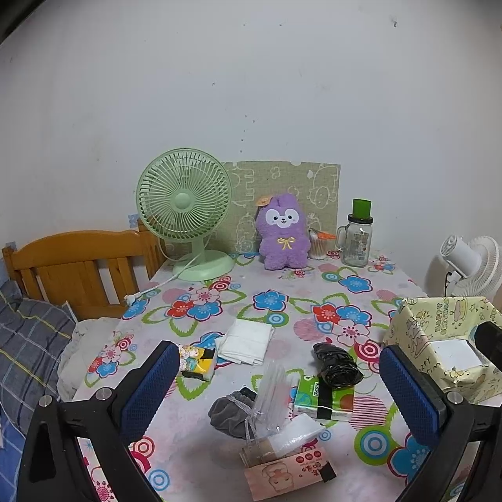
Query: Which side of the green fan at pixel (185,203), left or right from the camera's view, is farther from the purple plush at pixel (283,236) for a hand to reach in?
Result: left
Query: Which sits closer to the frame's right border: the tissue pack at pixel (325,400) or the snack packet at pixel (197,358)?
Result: the tissue pack
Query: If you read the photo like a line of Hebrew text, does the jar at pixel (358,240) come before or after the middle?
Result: before
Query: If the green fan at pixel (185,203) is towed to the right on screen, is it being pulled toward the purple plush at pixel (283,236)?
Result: yes
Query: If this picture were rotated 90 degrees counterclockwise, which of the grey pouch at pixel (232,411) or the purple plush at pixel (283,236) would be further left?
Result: the purple plush
